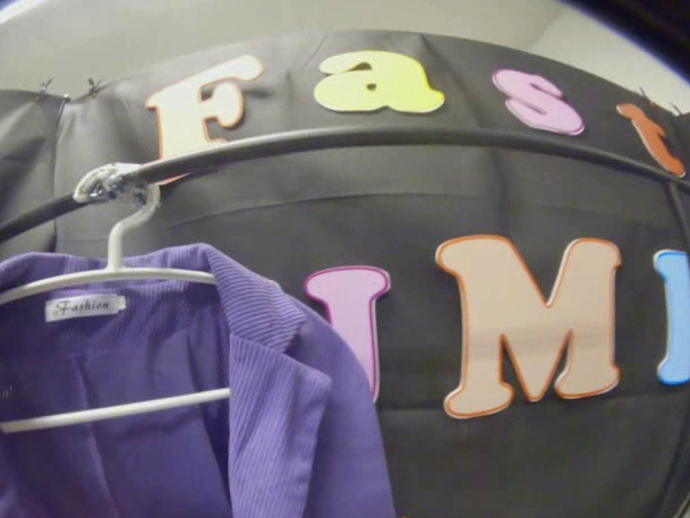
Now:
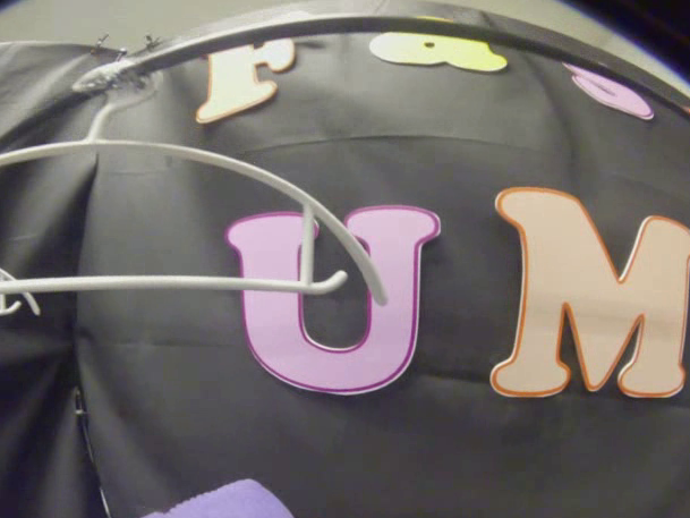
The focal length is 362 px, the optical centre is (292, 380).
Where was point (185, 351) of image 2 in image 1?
hidden
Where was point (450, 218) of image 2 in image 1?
[398, 271]
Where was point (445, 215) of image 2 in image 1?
[393, 270]
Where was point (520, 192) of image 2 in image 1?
[457, 242]
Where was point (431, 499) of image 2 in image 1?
[411, 509]
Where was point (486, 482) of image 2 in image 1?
[455, 488]
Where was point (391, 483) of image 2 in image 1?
hidden
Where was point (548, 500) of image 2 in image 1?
[512, 494]
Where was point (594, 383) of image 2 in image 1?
[534, 395]
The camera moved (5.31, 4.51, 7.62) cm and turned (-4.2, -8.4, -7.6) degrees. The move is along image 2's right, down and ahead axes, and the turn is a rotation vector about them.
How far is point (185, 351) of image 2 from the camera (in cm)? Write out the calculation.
In image 1: hidden, so can't triangulate
Depth by eye ≈ 54.4 cm
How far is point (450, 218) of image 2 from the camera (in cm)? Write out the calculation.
In image 1: (398, 271)
Lens distortion: too large to triangulate
Depth by eye ≈ 40.5 cm
